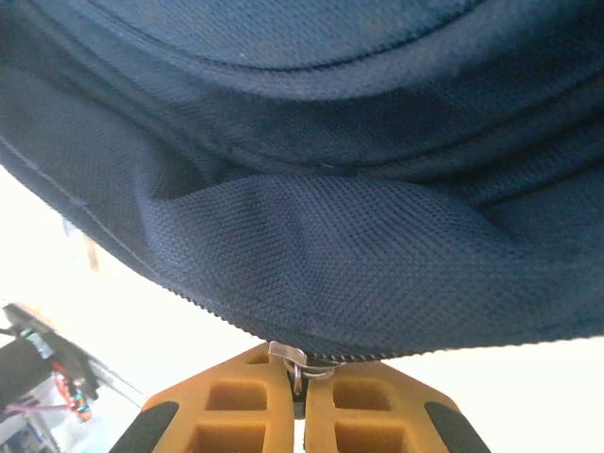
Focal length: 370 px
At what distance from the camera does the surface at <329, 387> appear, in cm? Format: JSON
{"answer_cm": 6.9}
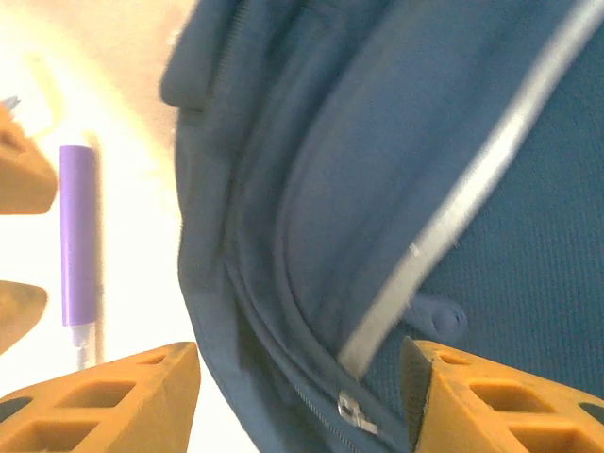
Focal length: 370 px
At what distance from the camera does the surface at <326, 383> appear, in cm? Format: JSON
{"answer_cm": 12.7}
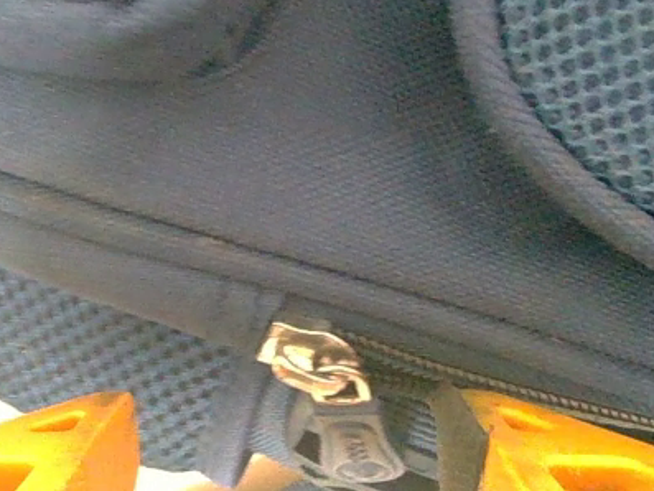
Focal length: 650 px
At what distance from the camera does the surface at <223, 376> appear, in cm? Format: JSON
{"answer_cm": 12.1}
